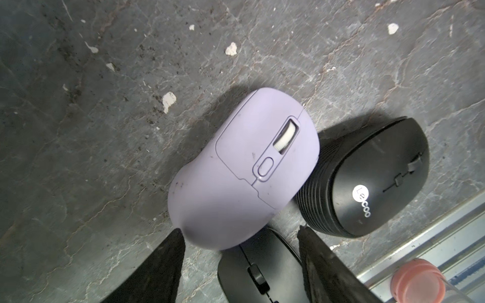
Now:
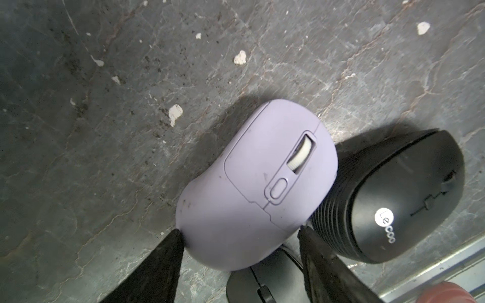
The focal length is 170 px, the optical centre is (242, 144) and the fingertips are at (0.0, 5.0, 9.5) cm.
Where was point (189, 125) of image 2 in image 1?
[182, 112]
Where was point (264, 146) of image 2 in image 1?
[252, 129]
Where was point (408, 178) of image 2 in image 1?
[381, 158]
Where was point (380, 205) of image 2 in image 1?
[357, 182]
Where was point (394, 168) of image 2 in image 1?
[369, 150]
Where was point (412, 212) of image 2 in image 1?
[384, 189]
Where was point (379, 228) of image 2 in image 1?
[356, 203]
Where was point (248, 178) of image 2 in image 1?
[238, 157]
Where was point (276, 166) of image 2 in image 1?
[263, 146]
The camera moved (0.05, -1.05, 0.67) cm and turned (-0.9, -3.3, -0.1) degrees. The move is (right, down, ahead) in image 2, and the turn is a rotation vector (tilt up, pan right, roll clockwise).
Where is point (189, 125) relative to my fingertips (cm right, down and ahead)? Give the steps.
Same point in image 1: (182, 112)
Lens distortion: small
Without the rotation = (182, 112) rotated by (0.9, 3.3, 0.1) degrees = (193, 110)
Parallax in y = 110 − 125 = -15 px
Pixels from centre = 110 − 144 = -34 px
Depth = (focal length × move down − pixels from centre × move ahead) / parallax = (170 × (-1.05) − (-34) × 0.67) / (-15) = (-178.5 − (-22.78)) / (-15) = -155.72 / (-15) = 10.4 cm
Right of the camera = (x − centre x) × depth / focal length = (189 − 242) × 10.4 / 170 = -3.2 cm
Down from the camera = (y − centre y) × depth / focal length = (125 − 144) × 10.4 / 170 = -1.2 cm
From the fingertips = (right, down, depth) − fingertips = (-3.2, -1.2, 10.4) − (0.0, 5.0, 9.5) = (-3.2, -6.2, 0.9) cm
Between the fingers? no
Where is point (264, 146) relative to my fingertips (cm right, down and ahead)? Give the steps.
Same point in image 1: (252, 129)
Lens distortion: small
Without the rotation = (252, 129) rotated by (0.9, 3.3, 0.1) degrees = (262, 126)
Parallax in y = 126 − 146 = -20 px
Pixels from centre = 126 − 144 = -18 px
Depth = (focal length × move down − pixels from centre × move ahead) / parallax = (170 × (-1.05) − (-18) × 0.67) / (-20) = (-178.5 − (-12.06)) / (-20) = -166.44 / (-20) = 8.3 cm
Right of the camera = (x − centre x) × depth / focal length = (264 − 242) × 8.3 / 170 = 1.1 cm
Down from the camera = (y − centre y) × depth / focal length = (146 − 144) × 8.3 / 170 = 0.1 cm
From the fingertips = (right, down, depth) − fingertips = (1.1, 0.1, 8.3) − (0.0, 5.0, 9.5) = (1.1, -4.9, -1.2) cm
Between the fingers? no
